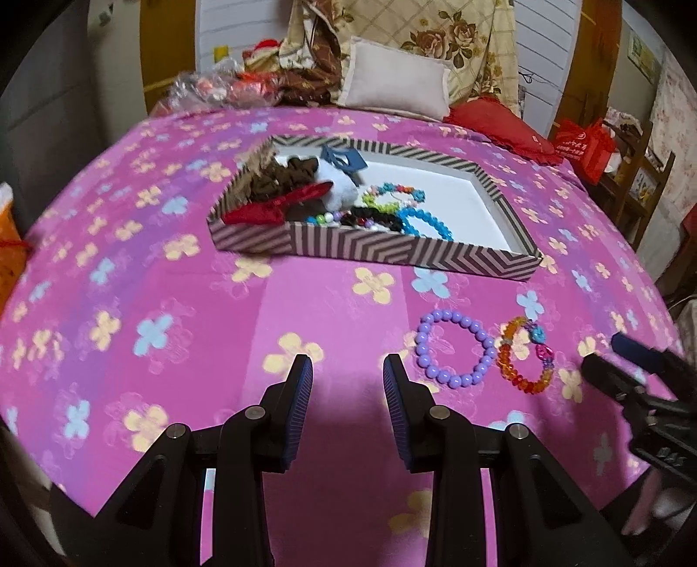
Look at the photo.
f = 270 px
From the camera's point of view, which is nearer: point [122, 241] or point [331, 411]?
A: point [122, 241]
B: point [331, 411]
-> B
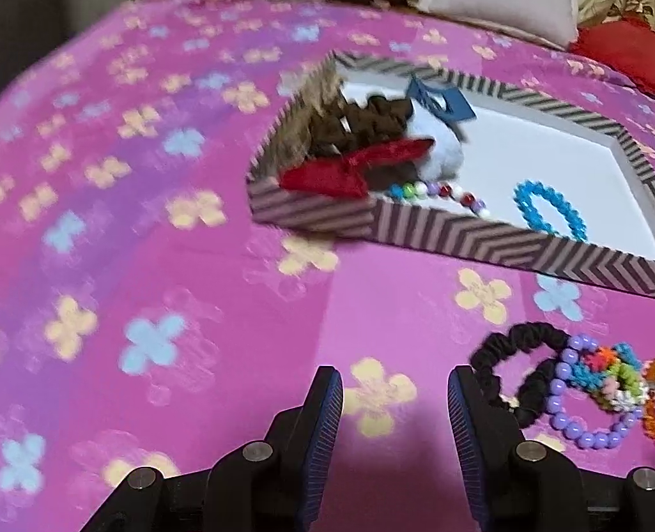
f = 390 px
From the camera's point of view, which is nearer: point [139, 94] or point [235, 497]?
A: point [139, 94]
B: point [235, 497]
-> B
